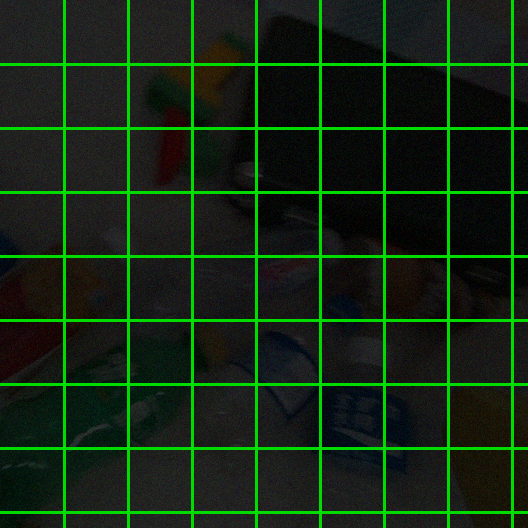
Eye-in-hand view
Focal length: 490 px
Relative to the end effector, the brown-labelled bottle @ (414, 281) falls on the right.
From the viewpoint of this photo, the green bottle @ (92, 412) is two hundred seventy-nine millimetres away.
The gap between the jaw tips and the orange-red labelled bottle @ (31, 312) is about two hundred twenty-seven millimetres.
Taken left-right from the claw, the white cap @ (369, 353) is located one hundred twenty-four millimetres to the right.
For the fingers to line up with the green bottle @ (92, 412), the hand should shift sixty-one millimetres to the left.
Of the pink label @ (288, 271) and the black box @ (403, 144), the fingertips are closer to the pink label.
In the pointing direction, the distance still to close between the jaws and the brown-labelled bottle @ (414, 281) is two hundred forty-eight millimetres.
